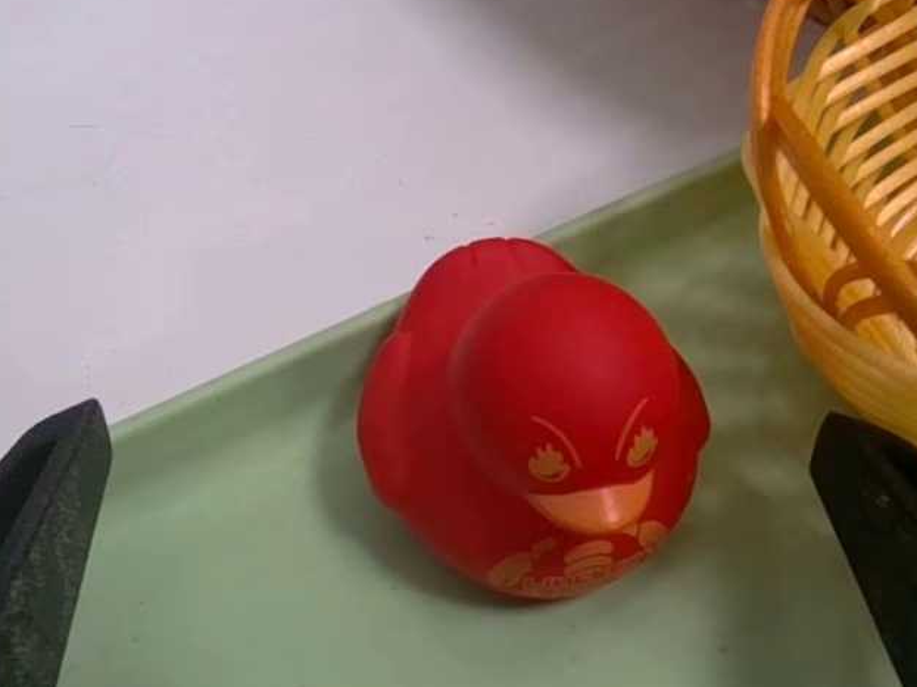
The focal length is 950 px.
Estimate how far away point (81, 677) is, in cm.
13.0
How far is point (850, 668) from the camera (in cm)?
12.4
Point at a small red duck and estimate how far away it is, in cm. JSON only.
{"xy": [535, 411], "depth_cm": 10.1}
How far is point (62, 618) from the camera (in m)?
0.102
